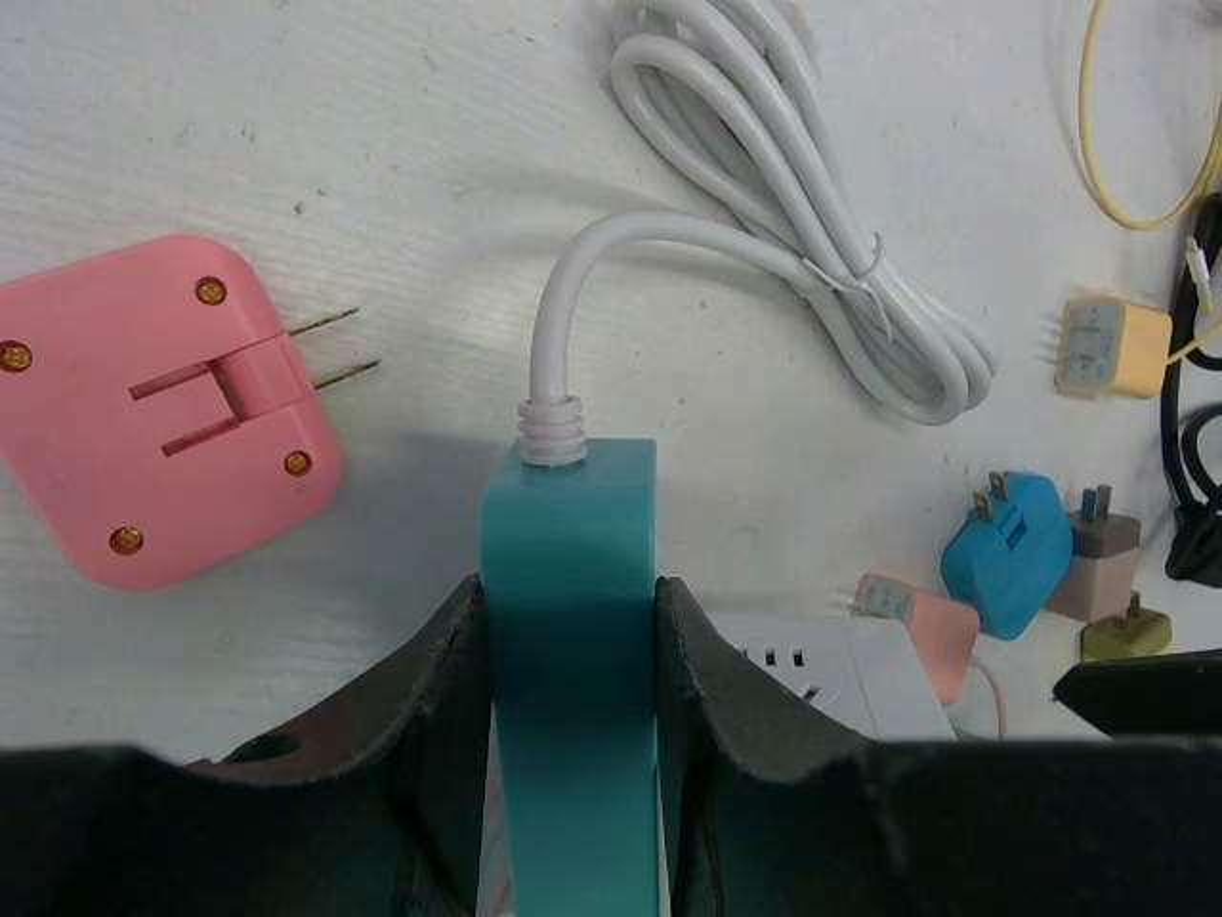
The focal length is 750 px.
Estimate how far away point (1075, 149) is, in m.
0.33
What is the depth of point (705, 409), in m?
0.24
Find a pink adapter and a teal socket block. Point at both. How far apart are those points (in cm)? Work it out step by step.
Pink adapter: pixel (167, 438), depth: about 14.9 cm
Teal socket block: pixel (566, 533), depth: about 12.9 cm
Gap across the image: about 8.4 cm
Depth gap = 14.9 - 12.9 = 2.0 cm
Distance = sqrt(gap across the image^2 + depth gap^2) = sqrt(8.4^2 + 2.0^2) = 8.6 cm
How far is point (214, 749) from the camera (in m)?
0.18
